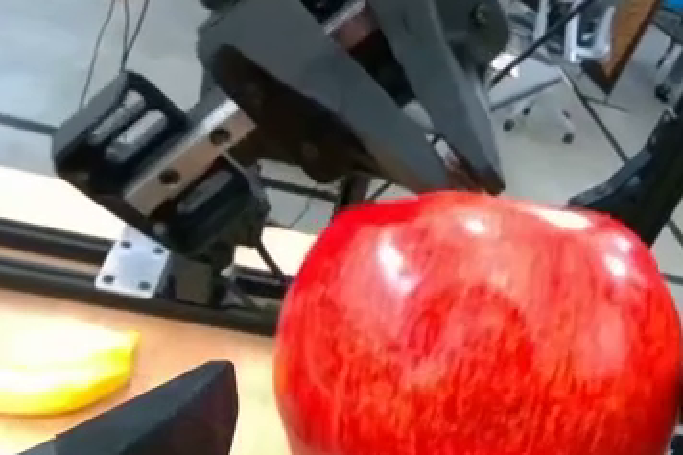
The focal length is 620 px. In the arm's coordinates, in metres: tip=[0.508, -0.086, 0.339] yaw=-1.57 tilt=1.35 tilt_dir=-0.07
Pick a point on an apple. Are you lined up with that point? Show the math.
Apple: pixel (482, 386)
Going straight down, the gripper lands at: (457, 394)
Error right in the picture: about -0.003 m
Error up in the picture: about -0.015 m
Picture right, in the arm's axes = (cos(yaw), sin(yaw)) = (cos(-1.57), sin(-1.57)) = (0.001, -1.000)
Picture up, in the arm's axes = (-sin(yaw), cos(yaw)) = (1.000, 0.001)
Move = error right * picture right + error up * picture up = -0.003 * (0.001, -1.000) + (-0.015) * (1.000, 0.001) = (-0.015, 0.003) m
Goal = tip + move = (0.508, -0.086) + (-0.015, 0.003) = (0.493, -0.083) m
Distance to move = sqrt((-0.015)^2 + 0.003^2) = 0.015 m
Lined up (within 0.02 m)? 0.015 < 0.02, so yes
